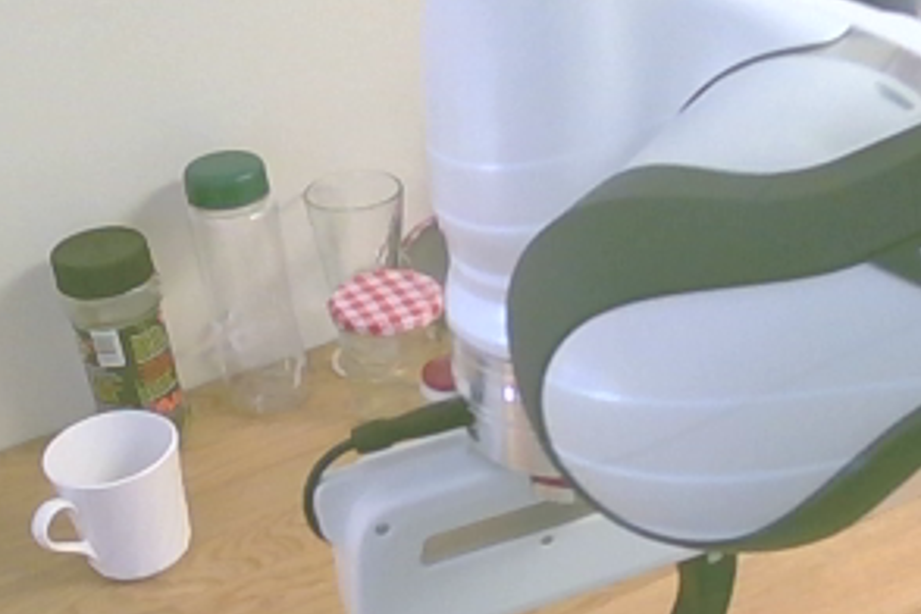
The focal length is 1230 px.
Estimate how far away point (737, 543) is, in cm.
28.6
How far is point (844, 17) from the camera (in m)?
0.33
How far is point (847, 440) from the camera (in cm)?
26.0
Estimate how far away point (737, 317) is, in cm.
25.3
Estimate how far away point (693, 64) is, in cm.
33.9
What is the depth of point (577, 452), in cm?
28.9
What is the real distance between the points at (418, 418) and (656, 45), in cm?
15.4
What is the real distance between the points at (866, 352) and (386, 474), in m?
0.22
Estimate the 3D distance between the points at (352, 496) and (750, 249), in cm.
22.0
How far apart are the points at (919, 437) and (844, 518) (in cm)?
3.1
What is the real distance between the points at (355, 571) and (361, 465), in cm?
3.9
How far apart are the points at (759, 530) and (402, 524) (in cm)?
18.0
